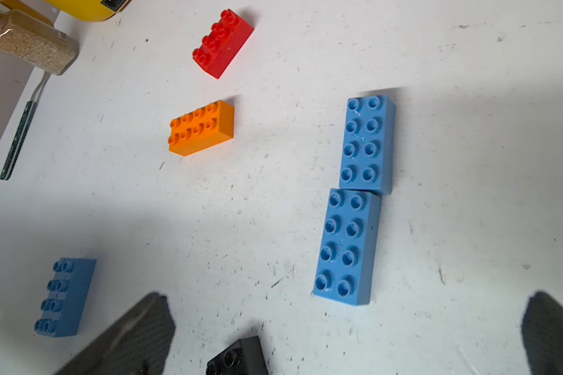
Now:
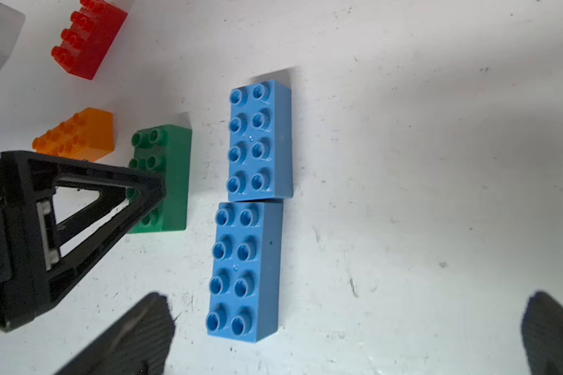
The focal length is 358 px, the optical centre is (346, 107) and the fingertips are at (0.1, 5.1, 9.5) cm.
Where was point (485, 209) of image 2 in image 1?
out of view
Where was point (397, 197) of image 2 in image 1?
[487, 205]
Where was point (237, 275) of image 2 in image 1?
[343, 248]
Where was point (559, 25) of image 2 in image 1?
out of view
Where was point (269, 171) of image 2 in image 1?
[378, 168]
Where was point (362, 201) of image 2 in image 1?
[454, 205]
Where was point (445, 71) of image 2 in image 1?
[538, 105]
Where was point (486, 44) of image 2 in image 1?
out of view
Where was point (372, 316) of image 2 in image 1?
[457, 302]
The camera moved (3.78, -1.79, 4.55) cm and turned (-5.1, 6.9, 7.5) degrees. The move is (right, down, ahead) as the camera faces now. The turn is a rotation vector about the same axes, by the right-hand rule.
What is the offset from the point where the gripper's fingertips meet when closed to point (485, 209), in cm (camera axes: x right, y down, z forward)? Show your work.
Match in image 1: out of view, so can't triangulate
Depth ~ 16.8 cm
Right of the camera ~ 6.5 cm
Down from the camera ~ 4.5 cm
From the fingertips = (right, down, depth) - fingertips = (6.5, 4.5, 16.8) - (0.1, 5.1, 9.5) = (6.4, -0.6, 7.3) cm
Between the fingers? no
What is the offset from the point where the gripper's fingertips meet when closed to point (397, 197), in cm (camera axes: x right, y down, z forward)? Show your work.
Match in image 1: (487, 205)
Lens distortion: small
Corrected for the turn = (487, 205) rotated by (5.1, -6.9, -7.5) degrees = (446, 153)
Parallax in x = 446 - 397 = 49 px
Pixels from centre = 446 - 346 = 100 px
Depth = (focal length * move right - pixels from centre * move ahead) / parallax = (358 * 3.78 - 100 * 4.55) / 49 = (1353.24 - 455) / 49 = 898.24 / 49 = 18.3 cm
Right of the camera ~ 2.6 cm
Down from the camera ~ 4.3 cm
From the fingertips = (right, down, depth) - fingertips = (2.6, 4.3, 18.3) - (0.1, 5.1, 9.5) = (2.5, -0.8, 8.8) cm
Between the fingers? no
